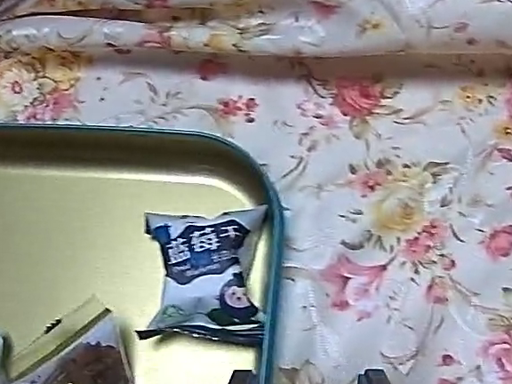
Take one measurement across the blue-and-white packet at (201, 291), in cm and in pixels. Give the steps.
Physical size ≈ 4.7 cm
Edge pixels: (201, 338), (202, 216)
Size in the image = √((202 - 201)² + (338 - 216)²) = 122 px
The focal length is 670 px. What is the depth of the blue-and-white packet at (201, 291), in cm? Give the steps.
Depth = focal length × physical size / size in the image = 670 × 4.7 / 122 = 25.8 cm
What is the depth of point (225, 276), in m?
0.24
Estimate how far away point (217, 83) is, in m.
0.30
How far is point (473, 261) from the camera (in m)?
0.27
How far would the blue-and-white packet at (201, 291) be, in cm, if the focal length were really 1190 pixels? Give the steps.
Depth = focal length × physical size / size in the image = 1190 × 4.7 / 122 = 45.8 cm
